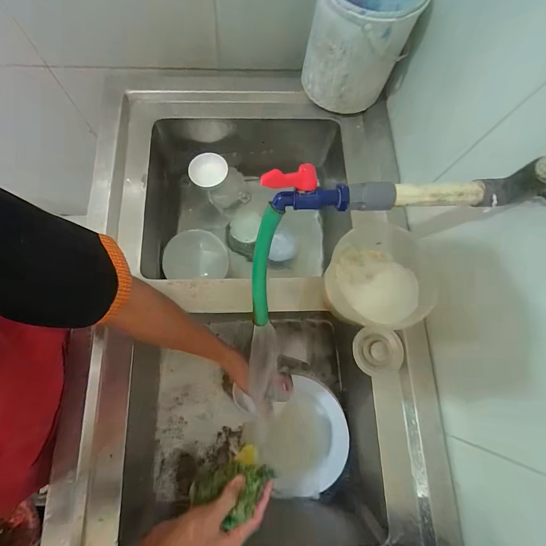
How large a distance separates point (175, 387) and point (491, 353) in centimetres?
58.5

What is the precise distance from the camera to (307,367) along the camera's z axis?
691 mm

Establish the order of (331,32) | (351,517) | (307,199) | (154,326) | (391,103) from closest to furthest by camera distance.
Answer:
(307,199) → (154,326) → (331,32) → (351,517) → (391,103)

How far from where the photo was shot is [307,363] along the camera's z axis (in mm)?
692

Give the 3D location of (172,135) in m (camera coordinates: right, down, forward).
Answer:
(-0.230, -0.313, 0.657)

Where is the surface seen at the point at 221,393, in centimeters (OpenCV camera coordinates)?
(-11.5, 26.6, 65.8)

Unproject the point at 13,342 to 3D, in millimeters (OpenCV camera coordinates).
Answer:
(-283, 76, 314)

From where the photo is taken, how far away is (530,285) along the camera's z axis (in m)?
0.40

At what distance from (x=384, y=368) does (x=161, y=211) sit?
1.916 ft

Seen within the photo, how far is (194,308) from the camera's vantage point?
1.703 ft

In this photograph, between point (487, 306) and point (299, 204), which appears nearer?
point (299, 204)

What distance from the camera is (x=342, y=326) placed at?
2.330 feet

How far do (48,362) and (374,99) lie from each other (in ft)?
2.53

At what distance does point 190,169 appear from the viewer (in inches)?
27.33

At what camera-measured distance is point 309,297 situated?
53.3 centimetres

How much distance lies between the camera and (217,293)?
52.5cm

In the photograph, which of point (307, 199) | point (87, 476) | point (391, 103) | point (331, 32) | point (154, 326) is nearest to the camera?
point (307, 199)

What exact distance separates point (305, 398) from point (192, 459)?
0.27 m

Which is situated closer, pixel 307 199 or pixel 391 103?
pixel 307 199

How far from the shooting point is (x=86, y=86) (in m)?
0.70

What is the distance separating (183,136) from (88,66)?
0.28 metres

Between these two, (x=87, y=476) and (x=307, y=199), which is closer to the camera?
(x=307, y=199)

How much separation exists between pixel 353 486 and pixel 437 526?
17.5 cm
